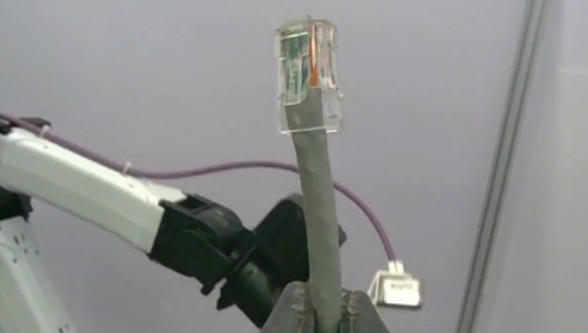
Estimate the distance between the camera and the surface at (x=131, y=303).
97.2 centimeters

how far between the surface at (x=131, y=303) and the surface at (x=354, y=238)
39.5 centimeters

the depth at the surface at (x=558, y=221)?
103.7 centimeters

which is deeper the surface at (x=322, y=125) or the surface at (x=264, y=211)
the surface at (x=264, y=211)

